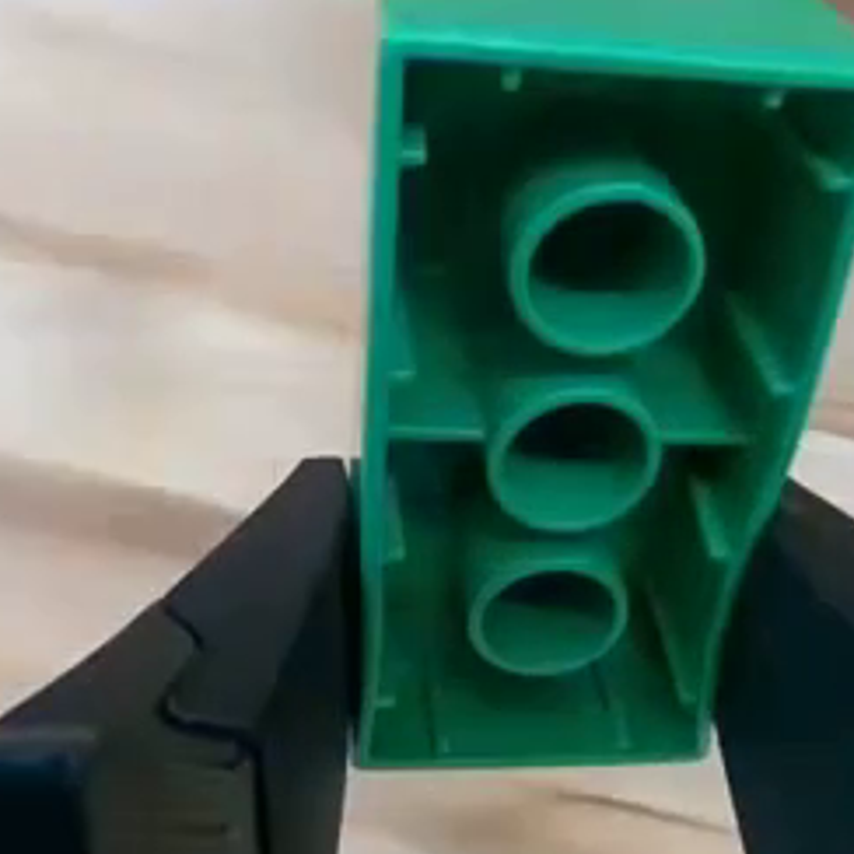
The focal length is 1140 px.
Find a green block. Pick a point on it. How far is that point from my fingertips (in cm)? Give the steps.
Where the fingertips would meet: at (521, 500), depth ≈ 10.9 cm
Green block: at (635, 117), depth ≈ 7.9 cm
Ahead = object depth - fingertip depth = 7.9 - 10.9 = -3.0 cm
Right of the fingertips ≈ 0.5 cm
Down from the fingertips ≈ -3.2 cm
Straight-line distance = sqrt(ahead^2 + right^2 + down^2) = sqrt((-3.0)^2 + 0.5^2 + (-3.2)^2) = 4.4 cm
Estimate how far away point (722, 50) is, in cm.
7.0
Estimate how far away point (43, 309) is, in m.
0.164
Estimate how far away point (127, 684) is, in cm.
6.4
